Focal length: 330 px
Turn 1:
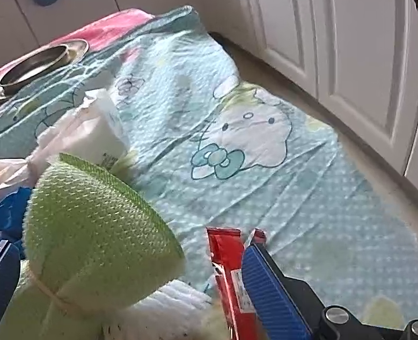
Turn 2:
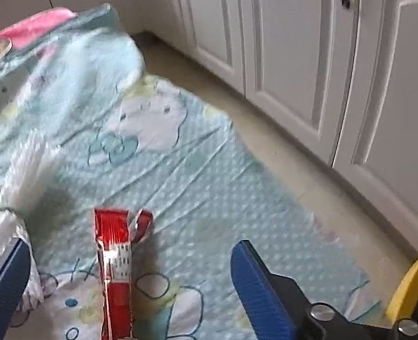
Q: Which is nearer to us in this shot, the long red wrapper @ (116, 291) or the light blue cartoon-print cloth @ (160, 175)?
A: long red wrapper
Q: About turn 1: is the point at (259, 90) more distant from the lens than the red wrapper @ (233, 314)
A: yes
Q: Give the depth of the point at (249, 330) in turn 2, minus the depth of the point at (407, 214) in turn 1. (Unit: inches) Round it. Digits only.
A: -25
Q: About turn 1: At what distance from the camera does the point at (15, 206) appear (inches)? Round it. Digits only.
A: 7
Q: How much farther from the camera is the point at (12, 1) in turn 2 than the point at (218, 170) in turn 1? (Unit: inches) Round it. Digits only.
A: 34
